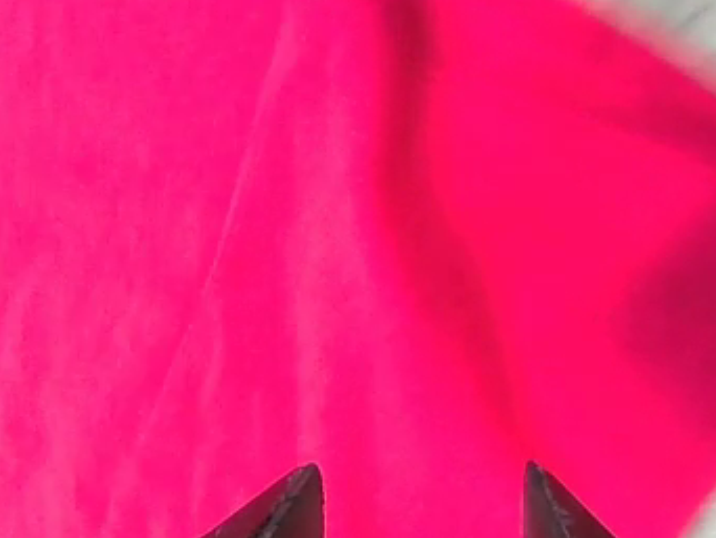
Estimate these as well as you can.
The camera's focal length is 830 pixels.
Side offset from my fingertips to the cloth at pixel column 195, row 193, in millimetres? Close to 63 millimetres to the left.
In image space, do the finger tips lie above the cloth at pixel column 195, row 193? No.
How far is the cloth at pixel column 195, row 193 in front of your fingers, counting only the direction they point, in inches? 3.9 inches or so.
